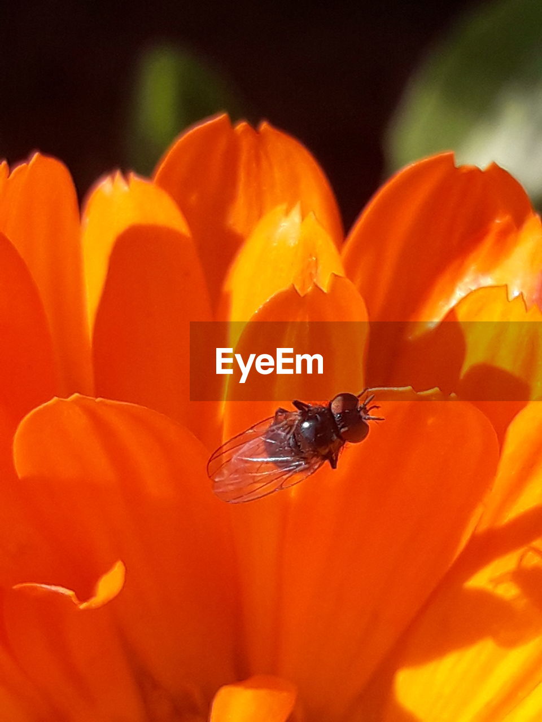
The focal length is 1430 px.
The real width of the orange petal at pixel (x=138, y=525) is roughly 0.3 inches.
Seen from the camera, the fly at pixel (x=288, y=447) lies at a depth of 2.0 inches.
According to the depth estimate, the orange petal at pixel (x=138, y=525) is 2.0 inches from the camera.
